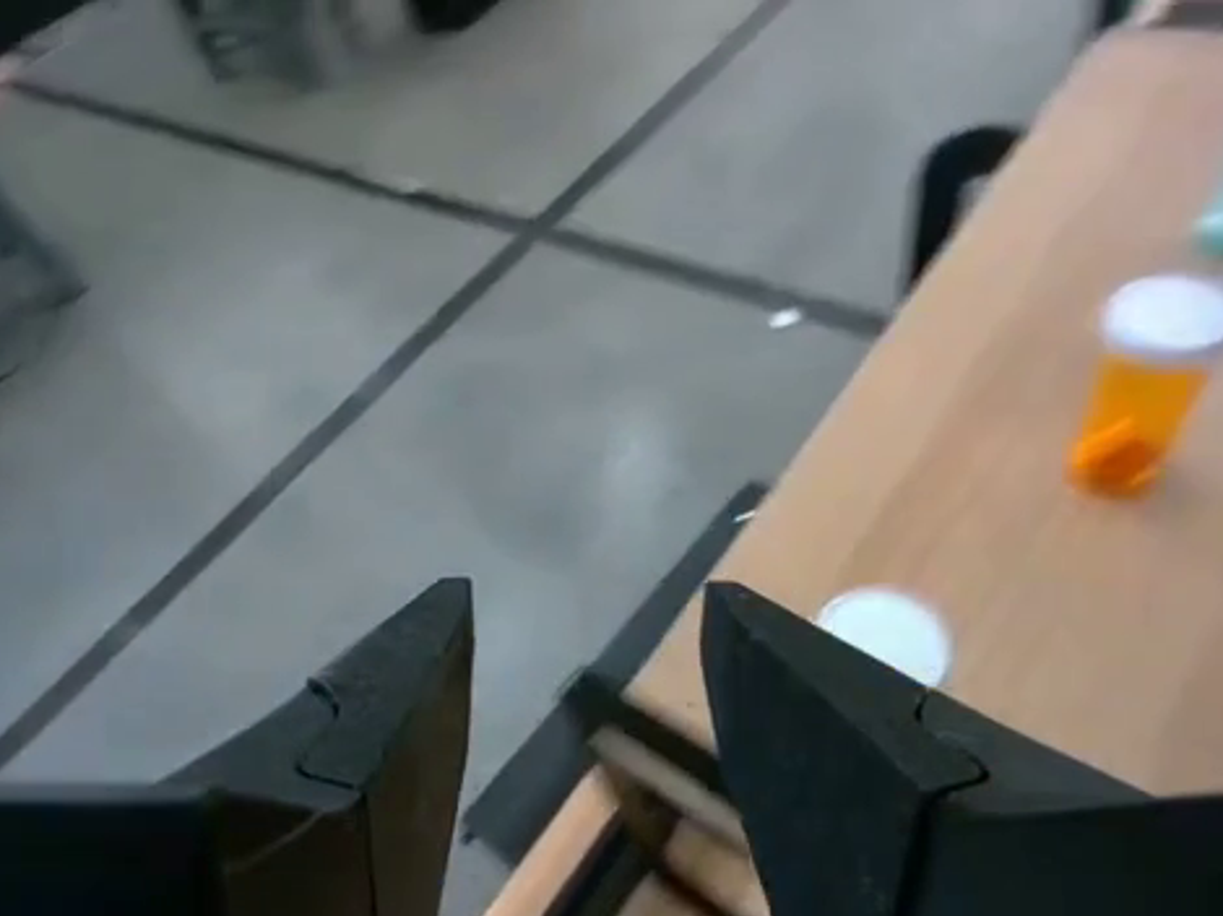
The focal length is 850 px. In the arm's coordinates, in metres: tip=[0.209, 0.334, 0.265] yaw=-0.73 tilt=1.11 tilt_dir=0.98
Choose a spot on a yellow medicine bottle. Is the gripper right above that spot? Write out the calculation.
Yellow medicine bottle: pixel (1177, 316)
Where the gripper would land: (725, 906)
Offset right in the image: about 0.131 m
Offset up in the image: about 0.103 m
Image right, in the arm's axes = (cos(yaw), sin(yaw)) = (cos(-0.73), sin(-0.73)) = (0.745, -0.667)
Image up, in the arm's axes = (-sin(yaw), cos(yaw)) = (0.667, 0.745)
Move = offset right * image right + offset up * image up = 0.131 * (0.745, -0.667) + 0.103 * (0.667, 0.745) = (0.166, -0.011) m
Target = tip + move = (0.209, 0.334) + (0.166, -0.011) = (0.375, 0.323) m
Length of the move = sqrt(0.166^2 + (-0.011)^2) = 0.166 m
Lined up (within 0.02 m)? 0.166 >= 0.02, so no
